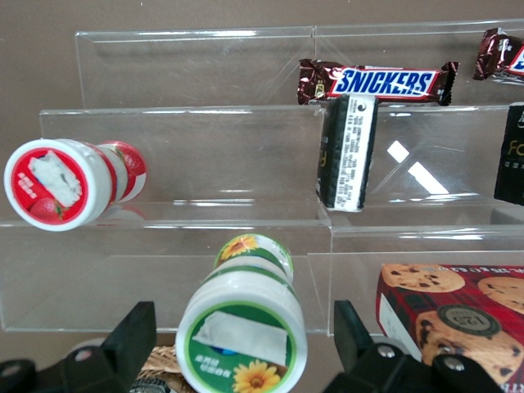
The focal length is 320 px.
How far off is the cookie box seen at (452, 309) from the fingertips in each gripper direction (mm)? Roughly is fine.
Right: 100 mm, then down: 1 mm, then back: 3 mm.
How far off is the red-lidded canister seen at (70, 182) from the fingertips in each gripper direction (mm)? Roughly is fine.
Left: 103 mm, then up: 58 mm, then forward: 33 mm.
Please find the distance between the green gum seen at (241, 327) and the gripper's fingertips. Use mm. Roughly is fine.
29 mm.
